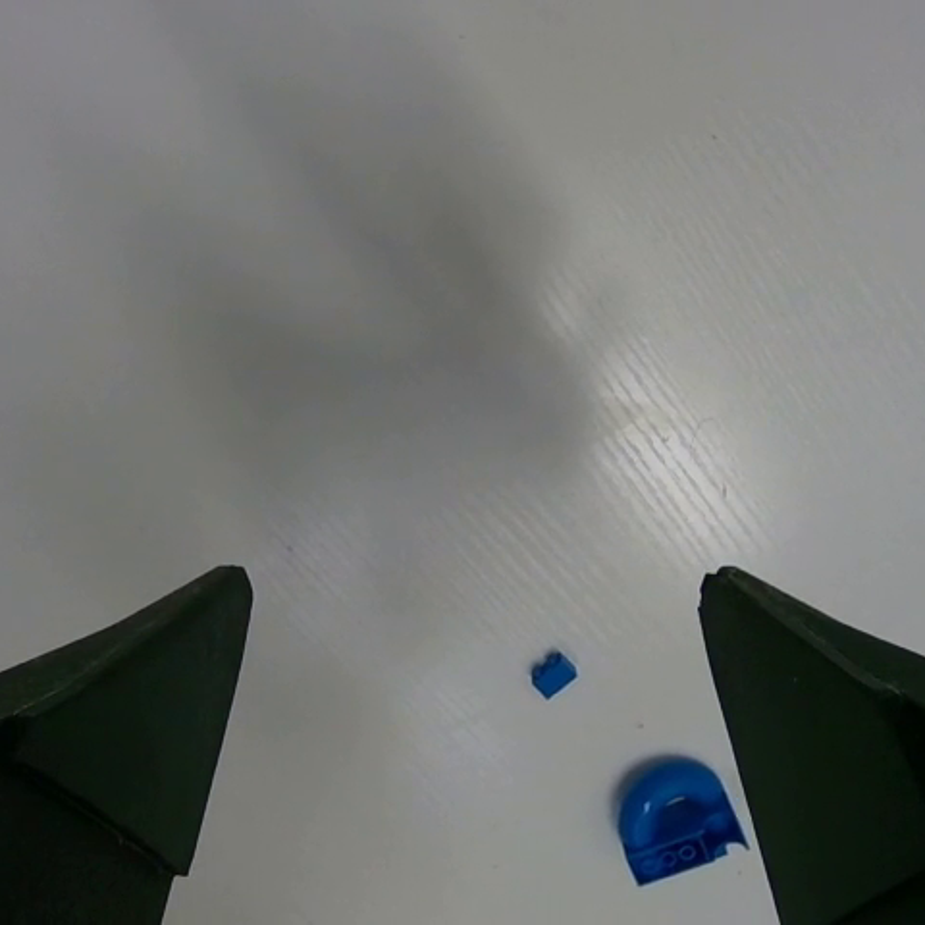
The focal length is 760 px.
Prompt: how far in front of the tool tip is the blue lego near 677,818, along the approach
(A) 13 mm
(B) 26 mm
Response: (A) 13 mm

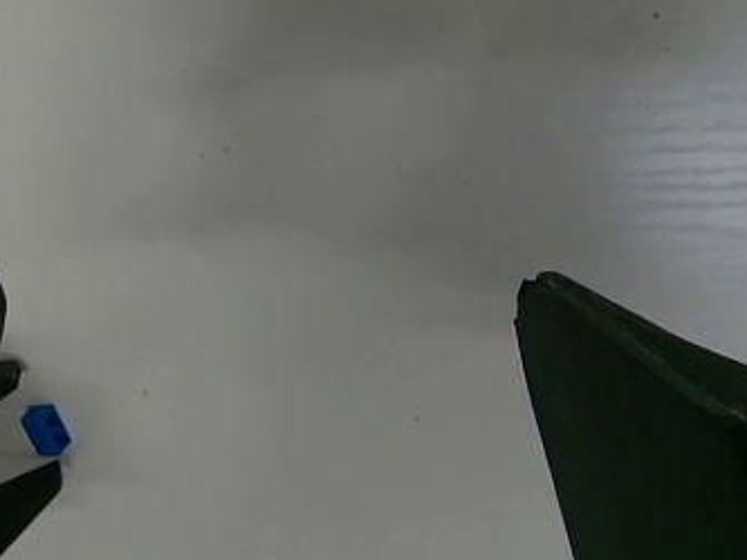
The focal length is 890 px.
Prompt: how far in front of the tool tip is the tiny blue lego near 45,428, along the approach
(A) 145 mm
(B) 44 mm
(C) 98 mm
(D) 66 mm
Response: (B) 44 mm

